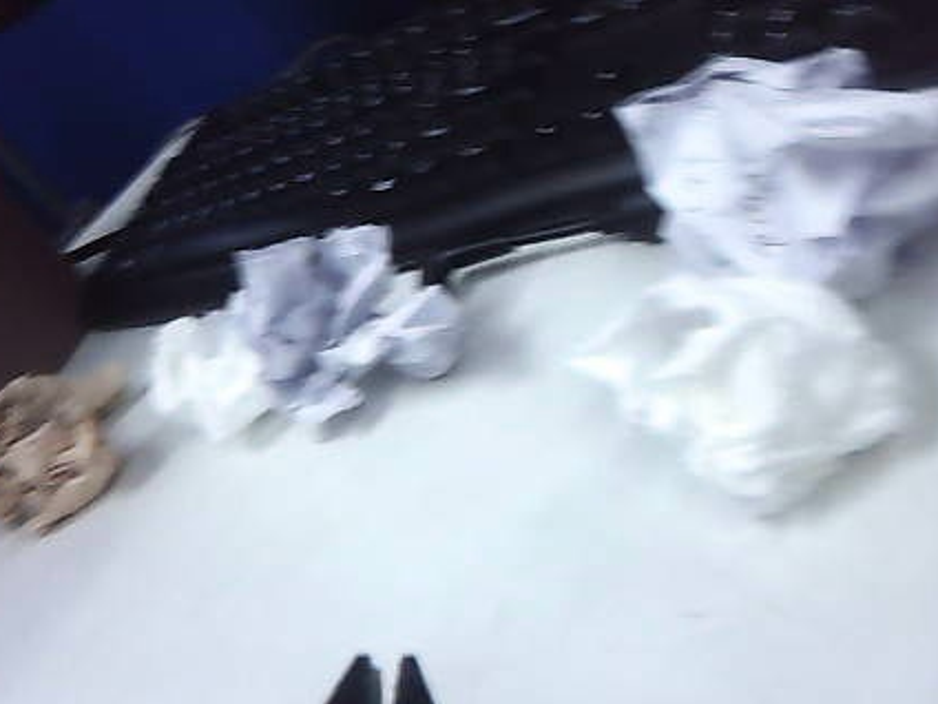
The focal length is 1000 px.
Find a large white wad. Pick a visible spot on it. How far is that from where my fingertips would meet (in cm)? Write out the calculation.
Where the fingertips would meet: pixel (383, 669), depth ≈ 9.6 cm
Large white wad: pixel (753, 381), depth ≈ 18.2 cm
Ahead = object depth - fingertip depth = 18.2 - 9.6 = 8.6 cm
Right of the fingertips ≈ 5.9 cm
Down from the fingertips ≈ -1.8 cm
Straight-line distance = sqrt(ahead^2 + right^2 + down^2) = sqrt(8.6^2 + 5.9^2 + (-1.8)^2) = 10.6 cm
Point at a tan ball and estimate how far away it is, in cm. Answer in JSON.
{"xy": [23, 448], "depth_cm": 36.7}
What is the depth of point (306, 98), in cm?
47.7
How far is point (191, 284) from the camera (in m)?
0.44
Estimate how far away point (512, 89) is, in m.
0.36
